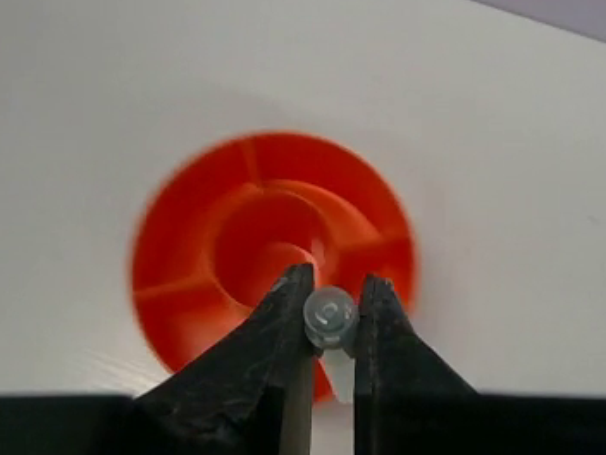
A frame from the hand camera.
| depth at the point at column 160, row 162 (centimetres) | 47.3 |
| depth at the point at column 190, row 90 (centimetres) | 49.0 |
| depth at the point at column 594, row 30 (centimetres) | 49.3 |
